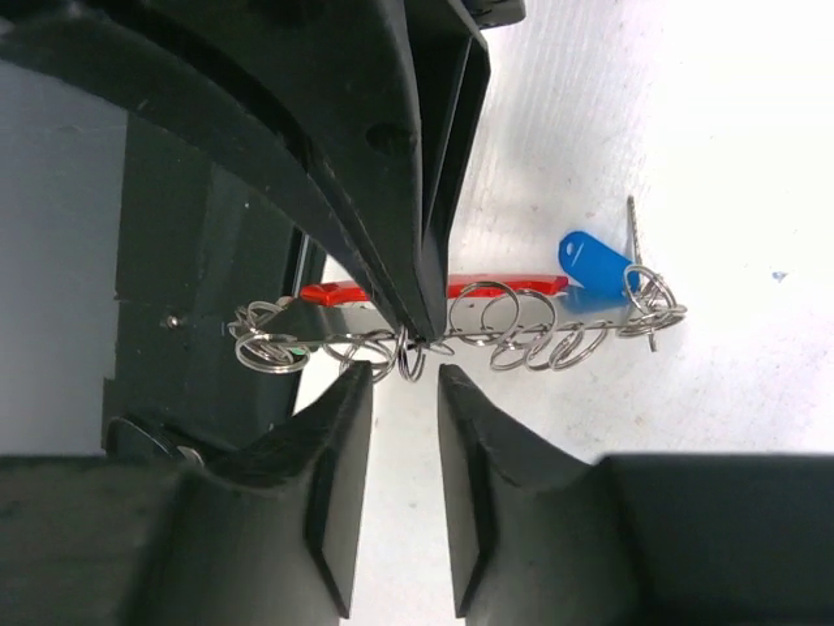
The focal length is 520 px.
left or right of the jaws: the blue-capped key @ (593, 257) Right
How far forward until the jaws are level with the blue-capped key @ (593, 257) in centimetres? ~9.6cm
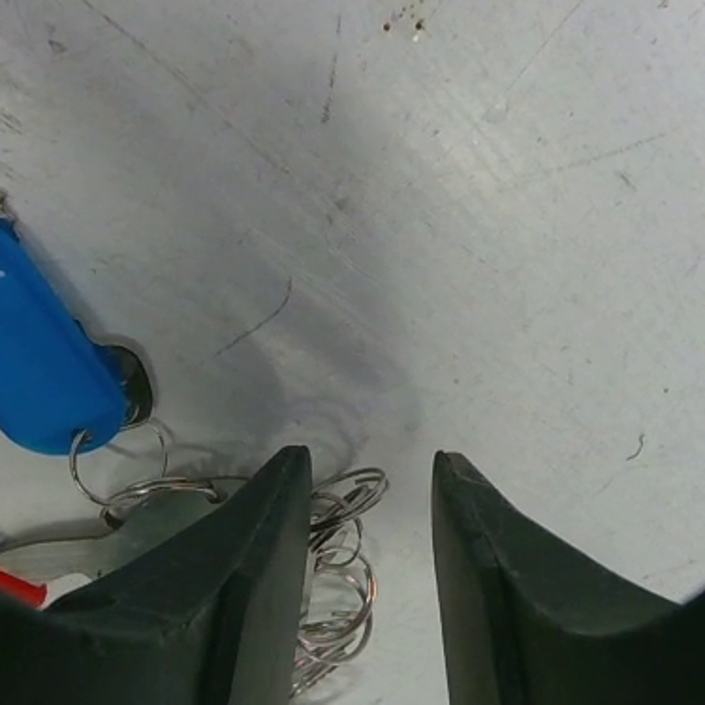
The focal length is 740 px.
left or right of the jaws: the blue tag Left
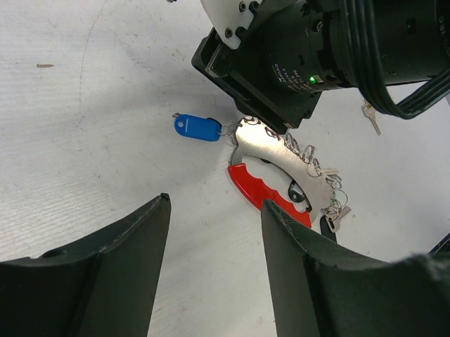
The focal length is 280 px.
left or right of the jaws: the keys Right
